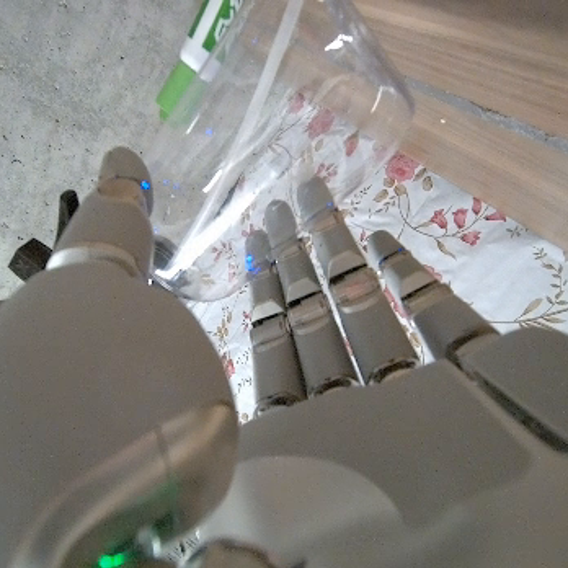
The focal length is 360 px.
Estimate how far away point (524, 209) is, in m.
0.383
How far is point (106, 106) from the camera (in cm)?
71.2
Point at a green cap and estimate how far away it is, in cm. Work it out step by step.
Pixel: (181, 74)
Edge pixels: (160, 109), (189, 66)
Apparent size = √((189 − 160)² + (109 − 66)²) = 52 px
True size ≈ 2.5 cm
Depth = focal length × true size / apparent size = 360 × 2.5 / 52 = 17.3 cm
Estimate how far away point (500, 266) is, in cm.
46.6
